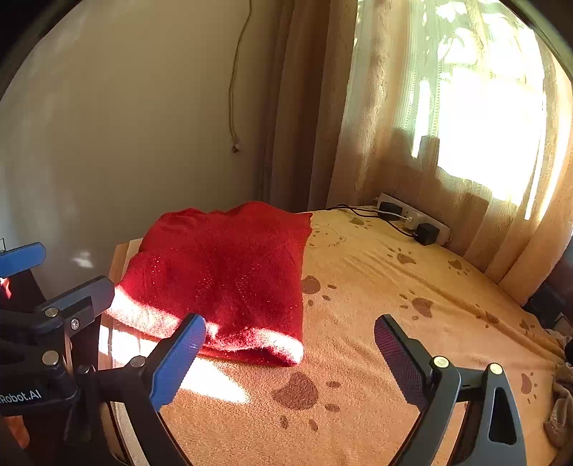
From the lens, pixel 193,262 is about 8.3 inches away.
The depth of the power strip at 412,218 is 19.1 inches.
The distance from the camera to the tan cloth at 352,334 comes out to 8.9 inches.
